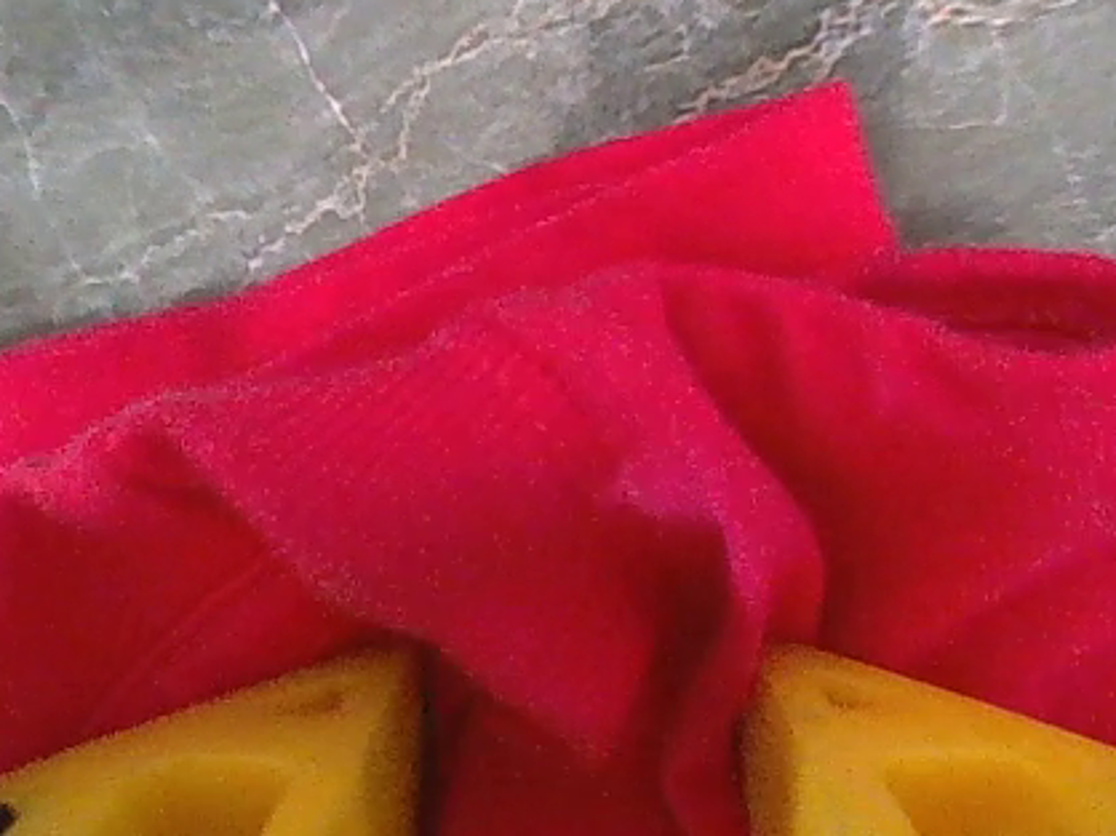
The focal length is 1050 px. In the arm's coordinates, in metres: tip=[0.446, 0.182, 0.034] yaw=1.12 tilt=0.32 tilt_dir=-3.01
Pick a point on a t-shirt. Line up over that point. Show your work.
T-shirt: at (596, 415)
Where the gripper would land: (583, 691)
Error right in the image ≈ 0.003 m
Error up in the image ≈ 0.029 m
Image right, in the arm's axes = (cos(yaw), sin(yaw)) = (cos(1.12), sin(1.12)) = (0.436, 0.900)
Image up, in the arm's axes = (-sin(yaw), cos(yaw)) = (-0.900, 0.436)
Move = error right · image right + error up · image up = 0.003 · (0.436, 0.900) + 0.029 · (-0.900, 0.436) = (-0.025, 0.015) m
Goal = tip + move = (0.446, 0.182) + (-0.025, 0.015) = (0.421, 0.197) m
Distance to move = √((-0.025)² + 0.015²) = 0.029 m
Lined up to begin with (within 0.02 m)? 0.029 ≥ 0.02, so no
